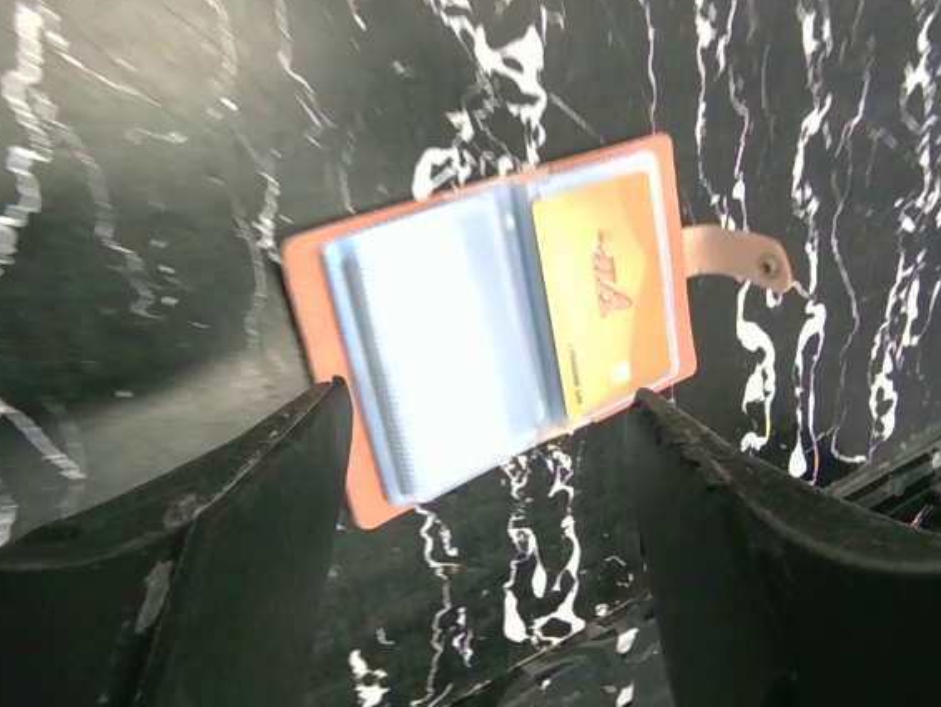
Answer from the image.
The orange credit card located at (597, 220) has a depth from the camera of twenty-seven centimetres.
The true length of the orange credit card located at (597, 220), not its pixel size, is nine centimetres.
